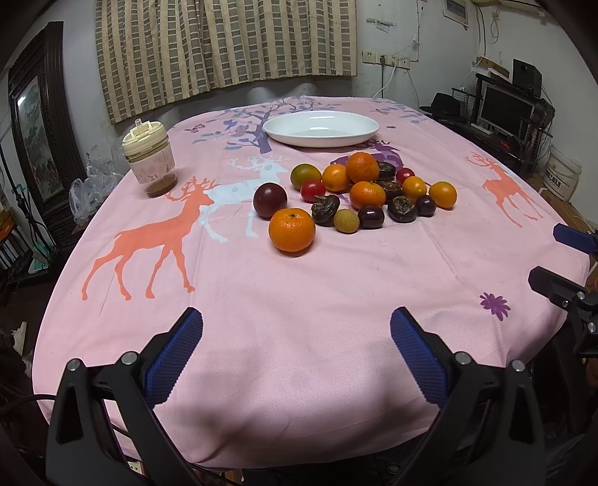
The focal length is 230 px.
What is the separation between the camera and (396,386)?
0.115 metres

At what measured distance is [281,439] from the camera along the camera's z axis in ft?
0.340

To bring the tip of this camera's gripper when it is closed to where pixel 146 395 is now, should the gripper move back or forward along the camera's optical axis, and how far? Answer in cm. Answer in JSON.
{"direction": "back", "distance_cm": 7.7}

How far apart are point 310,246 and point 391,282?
88 mm

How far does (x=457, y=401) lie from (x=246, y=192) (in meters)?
0.321

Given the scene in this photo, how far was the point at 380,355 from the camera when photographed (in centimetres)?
13.1

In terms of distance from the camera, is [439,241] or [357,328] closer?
[357,328]

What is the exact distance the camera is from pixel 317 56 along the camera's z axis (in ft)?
2.771

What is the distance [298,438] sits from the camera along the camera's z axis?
0.104 m

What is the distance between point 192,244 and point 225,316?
0.110 meters

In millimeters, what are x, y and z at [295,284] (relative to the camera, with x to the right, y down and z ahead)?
(0, 33, 200)

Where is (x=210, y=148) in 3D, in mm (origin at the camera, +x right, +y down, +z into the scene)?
(-194, -222, 464)

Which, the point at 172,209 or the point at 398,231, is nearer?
the point at 398,231

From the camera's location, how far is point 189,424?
109 millimetres

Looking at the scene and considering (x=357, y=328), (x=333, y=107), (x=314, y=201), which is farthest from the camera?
(x=333, y=107)

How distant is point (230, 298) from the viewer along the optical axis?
0.633 ft

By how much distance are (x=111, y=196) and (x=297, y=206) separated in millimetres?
390

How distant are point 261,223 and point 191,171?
23.3cm

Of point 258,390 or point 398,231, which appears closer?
point 258,390

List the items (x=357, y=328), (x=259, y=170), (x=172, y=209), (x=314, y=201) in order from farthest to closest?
(x=259, y=170), (x=172, y=209), (x=314, y=201), (x=357, y=328)

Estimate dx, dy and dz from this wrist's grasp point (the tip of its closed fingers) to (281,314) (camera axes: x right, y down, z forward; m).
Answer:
(-0.012, 0.020, 0.047)

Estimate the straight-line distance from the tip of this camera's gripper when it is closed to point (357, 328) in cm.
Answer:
5.6

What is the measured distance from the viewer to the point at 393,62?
0.993 meters

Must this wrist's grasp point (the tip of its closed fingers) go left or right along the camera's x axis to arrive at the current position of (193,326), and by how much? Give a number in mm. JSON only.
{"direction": "left", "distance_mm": 50}

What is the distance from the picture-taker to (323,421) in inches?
4.25

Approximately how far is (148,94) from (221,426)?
142.0 centimetres

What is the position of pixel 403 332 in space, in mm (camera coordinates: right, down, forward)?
(50, 41, 95)
